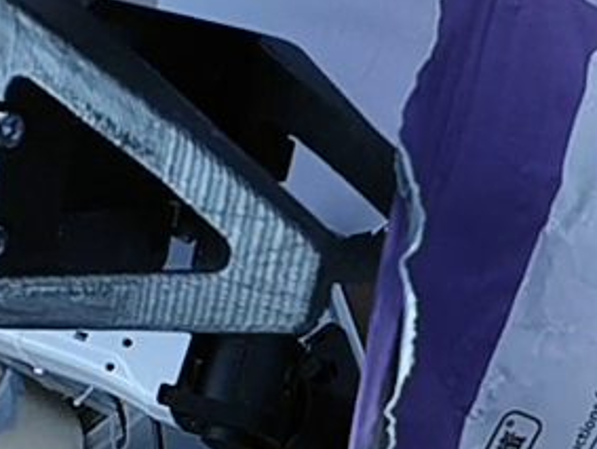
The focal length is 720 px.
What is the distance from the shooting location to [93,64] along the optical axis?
0.110 metres

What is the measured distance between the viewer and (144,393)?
1.325 feet

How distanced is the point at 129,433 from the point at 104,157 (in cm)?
62.4

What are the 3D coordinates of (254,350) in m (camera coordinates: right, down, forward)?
(-0.027, 0.076, 0.428)

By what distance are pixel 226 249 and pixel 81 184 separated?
0.138 feet

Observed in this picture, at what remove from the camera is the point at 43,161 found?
125 millimetres

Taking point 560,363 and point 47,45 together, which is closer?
point 47,45

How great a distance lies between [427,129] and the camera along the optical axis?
0.133 meters

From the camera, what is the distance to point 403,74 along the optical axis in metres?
0.590

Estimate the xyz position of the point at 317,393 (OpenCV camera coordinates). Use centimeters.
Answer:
(1.2, 11.3, 47.2)

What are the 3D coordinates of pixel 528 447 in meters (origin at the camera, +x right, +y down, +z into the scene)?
(0.047, 0.048, 0.141)

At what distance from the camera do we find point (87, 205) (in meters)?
0.137

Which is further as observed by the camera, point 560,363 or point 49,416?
point 49,416

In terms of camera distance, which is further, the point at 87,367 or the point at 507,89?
the point at 87,367

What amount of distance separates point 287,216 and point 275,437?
14.72 inches

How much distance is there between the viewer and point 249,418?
1.422 ft

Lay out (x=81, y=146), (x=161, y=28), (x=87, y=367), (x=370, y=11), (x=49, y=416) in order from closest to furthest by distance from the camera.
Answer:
1. (x=81, y=146)
2. (x=161, y=28)
3. (x=87, y=367)
4. (x=370, y=11)
5. (x=49, y=416)

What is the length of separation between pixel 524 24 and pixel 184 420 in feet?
1.138

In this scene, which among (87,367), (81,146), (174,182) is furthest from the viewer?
(87,367)

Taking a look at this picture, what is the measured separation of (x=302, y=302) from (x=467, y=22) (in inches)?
2.80

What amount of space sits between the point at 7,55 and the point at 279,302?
62 millimetres

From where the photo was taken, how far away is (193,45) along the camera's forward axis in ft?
0.551

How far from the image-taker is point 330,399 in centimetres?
48.3
